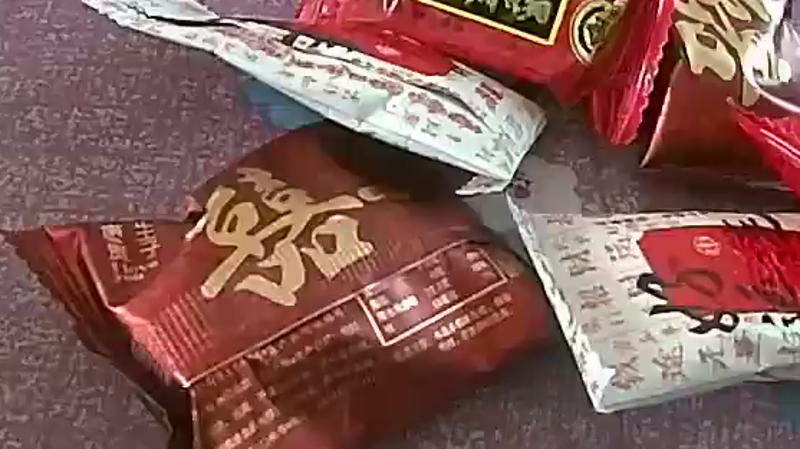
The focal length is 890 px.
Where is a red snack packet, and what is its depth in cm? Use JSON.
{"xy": [321, 310], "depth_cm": 10.9}
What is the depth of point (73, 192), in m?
0.14
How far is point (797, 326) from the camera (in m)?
0.11
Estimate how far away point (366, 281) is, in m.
0.11
